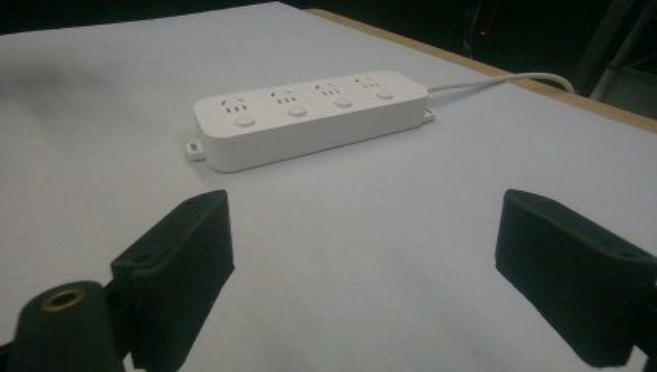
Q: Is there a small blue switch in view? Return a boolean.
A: False
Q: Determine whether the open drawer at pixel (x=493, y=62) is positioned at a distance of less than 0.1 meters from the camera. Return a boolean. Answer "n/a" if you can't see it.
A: n/a
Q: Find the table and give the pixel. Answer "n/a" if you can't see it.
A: (x=403, y=225)
